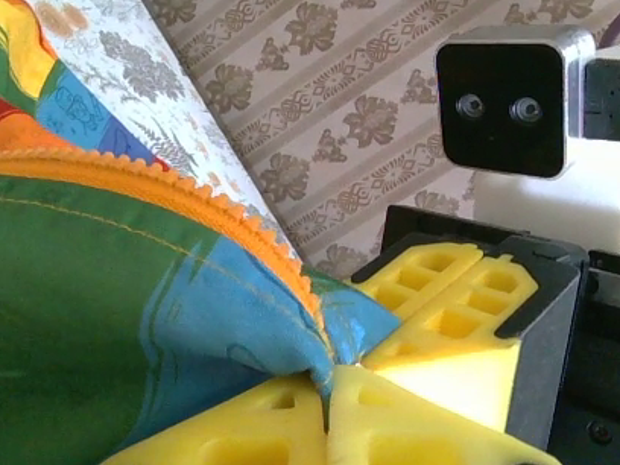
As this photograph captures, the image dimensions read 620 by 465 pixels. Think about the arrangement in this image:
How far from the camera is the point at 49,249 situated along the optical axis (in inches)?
3.78

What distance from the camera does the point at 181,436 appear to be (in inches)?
2.88

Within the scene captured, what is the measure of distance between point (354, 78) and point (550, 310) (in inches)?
24.69

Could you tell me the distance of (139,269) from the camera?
3.69 inches

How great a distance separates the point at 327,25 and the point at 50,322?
2.278 feet

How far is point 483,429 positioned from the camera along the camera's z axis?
7.3cm

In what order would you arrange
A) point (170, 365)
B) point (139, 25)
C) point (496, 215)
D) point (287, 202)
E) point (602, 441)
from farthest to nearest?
point (287, 202) → point (139, 25) → point (496, 215) → point (602, 441) → point (170, 365)

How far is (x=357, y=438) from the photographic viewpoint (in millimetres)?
72

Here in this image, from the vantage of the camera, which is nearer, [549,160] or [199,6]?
[549,160]

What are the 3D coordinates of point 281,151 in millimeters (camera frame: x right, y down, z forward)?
(-37, -108, 778)

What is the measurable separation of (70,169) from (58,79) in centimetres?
42.2

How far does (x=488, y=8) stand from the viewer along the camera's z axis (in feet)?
2.21

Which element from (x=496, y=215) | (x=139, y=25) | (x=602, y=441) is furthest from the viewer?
(x=139, y=25)

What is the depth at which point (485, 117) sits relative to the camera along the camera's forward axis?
0.18m

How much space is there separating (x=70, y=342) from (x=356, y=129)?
671mm

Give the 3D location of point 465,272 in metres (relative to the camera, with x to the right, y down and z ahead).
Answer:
(0.042, 0.011, 0.160)

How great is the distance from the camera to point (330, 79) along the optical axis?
74.2 cm

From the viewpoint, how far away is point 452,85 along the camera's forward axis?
0.18m

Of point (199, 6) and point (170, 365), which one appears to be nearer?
point (170, 365)

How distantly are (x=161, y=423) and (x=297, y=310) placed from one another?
0.03 metres

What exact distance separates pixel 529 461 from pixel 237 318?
4.4cm

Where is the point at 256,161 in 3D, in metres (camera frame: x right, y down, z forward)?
(-0.072, -0.095, 0.791)
